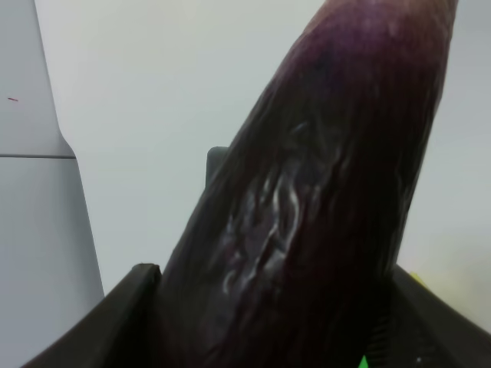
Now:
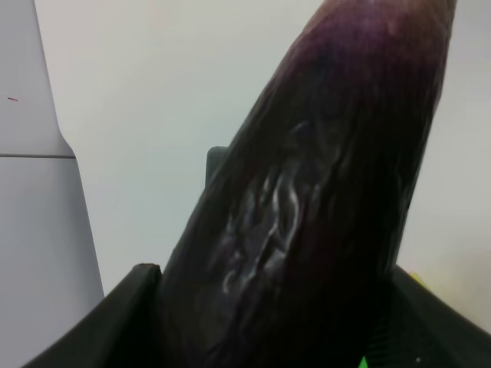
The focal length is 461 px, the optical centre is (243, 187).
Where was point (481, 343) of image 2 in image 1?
on the gripper
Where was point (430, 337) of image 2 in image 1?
on the gripper
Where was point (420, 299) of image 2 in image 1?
on the gripper
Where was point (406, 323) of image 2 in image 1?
on the gripper
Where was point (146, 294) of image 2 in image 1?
on the gripper
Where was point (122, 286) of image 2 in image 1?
on the gripper
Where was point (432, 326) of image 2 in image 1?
on the gripper
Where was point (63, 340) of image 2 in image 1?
on the gripper
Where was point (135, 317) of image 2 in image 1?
on the gripper
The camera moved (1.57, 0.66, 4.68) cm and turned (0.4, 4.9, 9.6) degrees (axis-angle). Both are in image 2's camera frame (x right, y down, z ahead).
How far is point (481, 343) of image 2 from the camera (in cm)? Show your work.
Same point in image 1: it moves with the camera, so can't triangulate
Depth by eye ≈ 7.9 cm
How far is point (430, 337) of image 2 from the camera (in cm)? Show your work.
Same point in image 1: it moves with the camera, so can't triangulate
Depth by eye ≈ 8.4 cm
